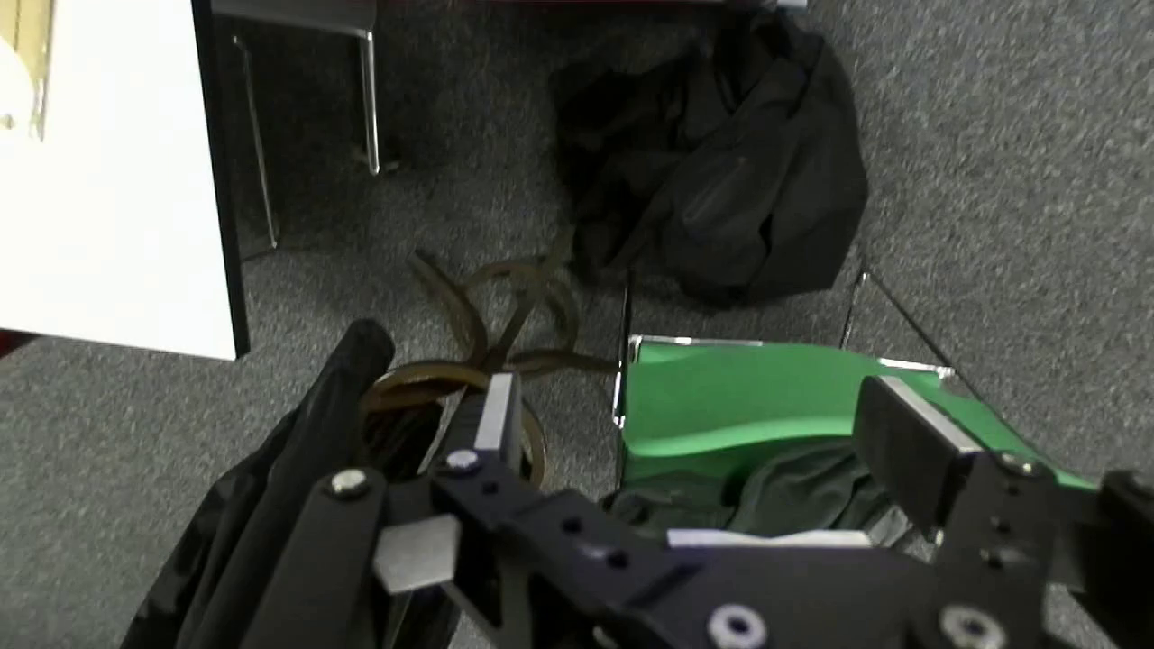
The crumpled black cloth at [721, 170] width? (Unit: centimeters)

53.7

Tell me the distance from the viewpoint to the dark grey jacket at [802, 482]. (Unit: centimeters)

100.4

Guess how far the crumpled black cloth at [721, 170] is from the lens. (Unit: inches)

41.6

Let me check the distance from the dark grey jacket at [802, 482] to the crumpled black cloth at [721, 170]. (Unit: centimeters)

53.7

